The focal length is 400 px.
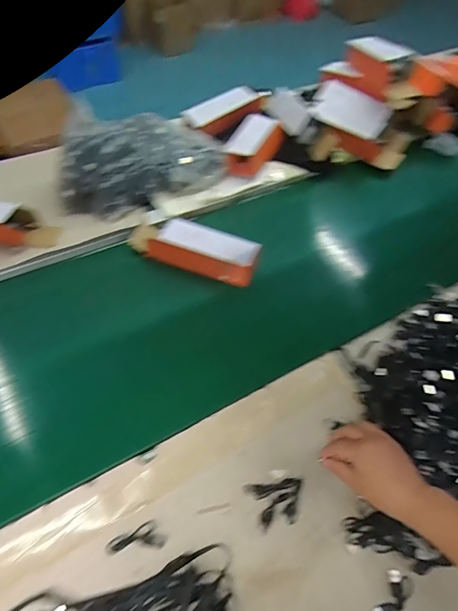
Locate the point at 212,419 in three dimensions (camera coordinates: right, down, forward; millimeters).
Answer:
(-24, 162, 567)

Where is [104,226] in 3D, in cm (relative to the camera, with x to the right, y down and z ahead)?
(-24.7, -15.7, 79.4)

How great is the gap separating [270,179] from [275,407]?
528 mm

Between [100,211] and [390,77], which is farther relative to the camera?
[390,77]

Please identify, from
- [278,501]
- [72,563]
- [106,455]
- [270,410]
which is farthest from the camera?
[106,455]

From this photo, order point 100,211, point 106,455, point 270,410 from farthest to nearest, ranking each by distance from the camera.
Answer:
1. point 106,455
2. point 100,211
3. point 270,410

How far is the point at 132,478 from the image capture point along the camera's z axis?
51.6cm

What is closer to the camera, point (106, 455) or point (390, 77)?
point (390, 77)

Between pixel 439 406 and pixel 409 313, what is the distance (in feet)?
0.61

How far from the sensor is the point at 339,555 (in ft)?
1.62

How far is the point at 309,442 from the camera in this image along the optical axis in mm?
582

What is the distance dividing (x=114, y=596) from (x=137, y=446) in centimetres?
61.4

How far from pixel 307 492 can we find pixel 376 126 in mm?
851

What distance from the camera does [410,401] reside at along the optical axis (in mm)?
596

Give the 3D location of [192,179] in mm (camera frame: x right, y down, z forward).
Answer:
(-77, -262, 835)

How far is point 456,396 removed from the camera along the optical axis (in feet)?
1.95

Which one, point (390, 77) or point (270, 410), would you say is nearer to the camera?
point (270, 410)

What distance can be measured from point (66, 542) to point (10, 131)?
5.638 feet

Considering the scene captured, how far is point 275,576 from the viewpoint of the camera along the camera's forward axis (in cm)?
47.5

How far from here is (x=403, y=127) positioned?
3.271 ft

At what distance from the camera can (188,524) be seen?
500mm

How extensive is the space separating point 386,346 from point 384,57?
687 mm

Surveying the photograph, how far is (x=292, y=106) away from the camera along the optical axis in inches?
37.07
